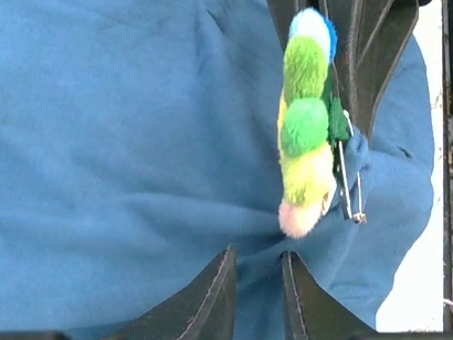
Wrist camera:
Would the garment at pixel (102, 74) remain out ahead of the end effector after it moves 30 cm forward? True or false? false
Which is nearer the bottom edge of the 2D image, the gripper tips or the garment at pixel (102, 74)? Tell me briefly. The gripper tips are nearer the bottom of the 2D image than the garment at pixel (102, 74).
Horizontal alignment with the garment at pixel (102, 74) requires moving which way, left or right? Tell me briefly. Horizontally, the garment at pixel (102, 74) is offset from the gripper to the left.
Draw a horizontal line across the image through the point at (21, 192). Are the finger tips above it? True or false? False.
